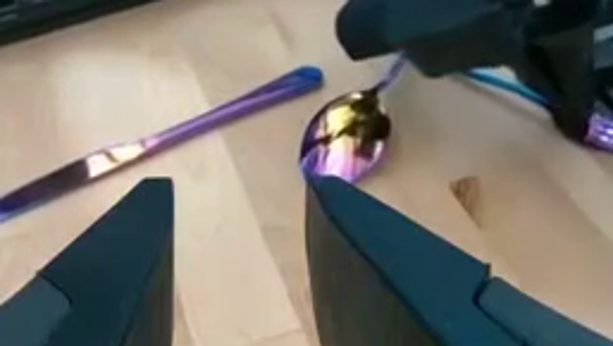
Of pixel (158, 113) and pixel (254, 223), the one with the larger depth is pixel (158, 113).
The segment joining pixel (373, 32) and pixel (440, 44) has a length of 0.045 meters.
The distance from the camera to pixel (36, 199) is 0.419 meters.
In the comparison between pixel (440, 44) and pixel (318, 249), the closer to the camera is pixel (318, 249).
In the real scene, pixel (36, 199) and pixel (199, 239) are separated by 0.102 meters, point to point.
Pixel (373, 32) is at a depth of 0.356 meters.
Measured from the camera, pixel (199, 239) is 0.390 meters away.
